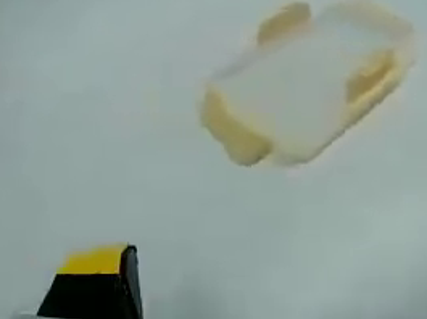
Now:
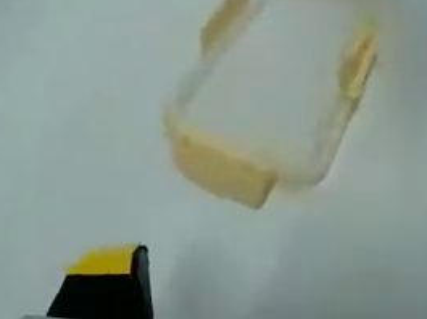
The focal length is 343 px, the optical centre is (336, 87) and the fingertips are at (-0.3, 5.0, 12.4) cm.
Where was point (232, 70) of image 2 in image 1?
[272, 65]
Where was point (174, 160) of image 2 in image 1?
[201, 113]
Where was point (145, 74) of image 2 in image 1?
[206, 48]
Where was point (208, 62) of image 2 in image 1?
[258, 53]
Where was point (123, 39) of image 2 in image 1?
[200, 18]
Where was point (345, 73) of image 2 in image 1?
[355, 89]
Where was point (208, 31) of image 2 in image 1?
[265, 29]
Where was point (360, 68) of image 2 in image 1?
[372, 88]
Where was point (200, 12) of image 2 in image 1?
[264, 12]
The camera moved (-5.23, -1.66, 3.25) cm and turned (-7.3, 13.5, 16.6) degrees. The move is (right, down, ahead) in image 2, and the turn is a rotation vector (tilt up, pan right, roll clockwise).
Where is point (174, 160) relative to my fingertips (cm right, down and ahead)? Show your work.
Match in image 1: (201, 113)
Lens distortion: too large to triangulate
Depth by eye ~ 18.2 cm
Right of the camera ~ -9.5 cm
Down from the camera ~ 4.3 cm
Offset = (right, down, depth) - fingertips = (-9.5, 4.3, 18.2) - (-0.3, 5.0, 12.4) = (-9.2, -0.7, 5.8) cm
Is that point where the fingertips would close? no
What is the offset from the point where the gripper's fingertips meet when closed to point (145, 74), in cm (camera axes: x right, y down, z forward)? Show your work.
Match in image 1: (206, 48)
Lens distortion: too large to triangulate
Depth by eye ~ 22.3 cm
Right of the camera ~ -14.0 cm
Down from the camera ~ -0.9 cm
Offset = (right, down, depth) - fingertips = (-14.0, -0.9, 22.3) - (-0.3, 5.0, 12.4) = (-13.7, -5.9, 9.9) cm
Is that point where the fingertips would close? no
